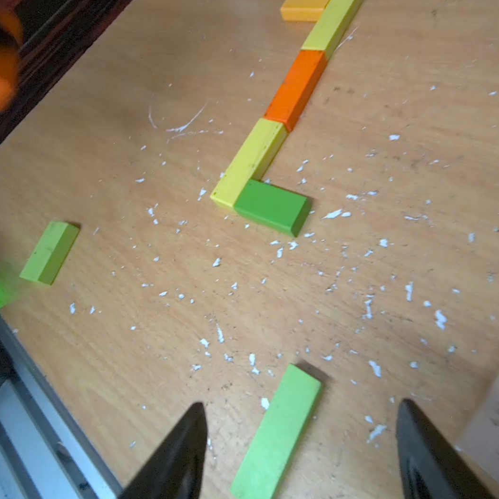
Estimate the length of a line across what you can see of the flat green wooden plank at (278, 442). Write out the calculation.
Physical span ~ 2.5 cm
Opposite edges: (256, 432), (294, 450)
Apparent span = sqrt((294 - 256)**2 + (450 - 432)**2) = 42 px
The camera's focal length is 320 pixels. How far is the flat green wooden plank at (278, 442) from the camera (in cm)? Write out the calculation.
Depth = focal length * physical span / apparent span = 320 * 2.5 / 42 = 19.0 cm
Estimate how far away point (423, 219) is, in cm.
23.2
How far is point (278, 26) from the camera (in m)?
0.389
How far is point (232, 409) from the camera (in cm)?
21.8
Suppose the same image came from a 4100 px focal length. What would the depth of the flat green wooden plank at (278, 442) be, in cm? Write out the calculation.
Depth = focal length * physical span / apparent span = 4100 * 2.5 / 42 = 244.0 cm
